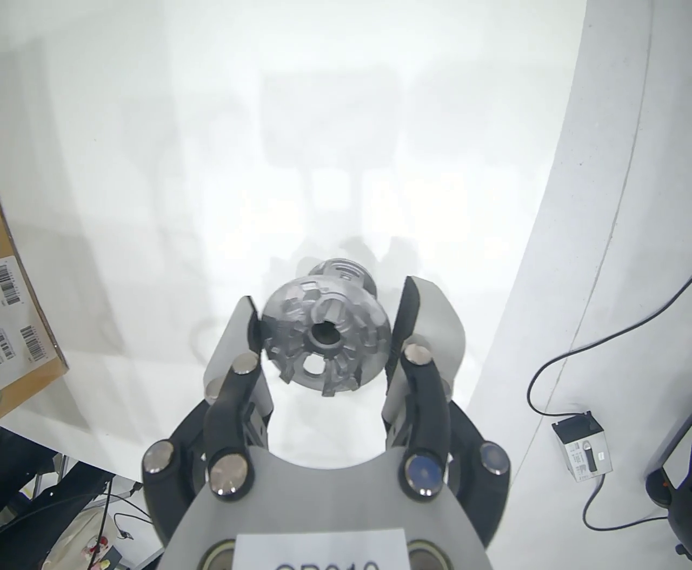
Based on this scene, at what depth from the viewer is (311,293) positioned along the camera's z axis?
0.323 ft

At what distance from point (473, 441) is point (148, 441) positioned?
0.33 metres

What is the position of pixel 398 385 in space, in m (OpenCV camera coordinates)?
(0.019, 0.034, 0.084)

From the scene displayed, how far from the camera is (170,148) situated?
14.5 cm

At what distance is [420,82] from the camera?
0.380 ft

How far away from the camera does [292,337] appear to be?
10.5 centimetres

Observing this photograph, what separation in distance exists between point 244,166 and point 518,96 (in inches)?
5.50

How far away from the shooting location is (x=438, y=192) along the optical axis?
13.2 cm

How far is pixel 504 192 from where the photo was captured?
12.7 cm

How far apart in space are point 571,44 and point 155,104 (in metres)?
0.21

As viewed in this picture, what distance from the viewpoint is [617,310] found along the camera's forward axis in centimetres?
64.4

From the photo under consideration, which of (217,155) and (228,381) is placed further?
(217,155)

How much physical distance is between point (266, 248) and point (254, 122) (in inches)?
2.67

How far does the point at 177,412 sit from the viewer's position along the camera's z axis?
23.5cm

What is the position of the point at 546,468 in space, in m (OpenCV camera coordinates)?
(0.760, 0.693, 0.893)

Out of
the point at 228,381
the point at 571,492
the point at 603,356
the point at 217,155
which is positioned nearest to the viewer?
the point at 228,381

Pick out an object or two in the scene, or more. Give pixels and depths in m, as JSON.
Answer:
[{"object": "small black adapter", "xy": [581, 447], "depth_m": 0.772}]

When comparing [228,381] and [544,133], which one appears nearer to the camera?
[228,381]
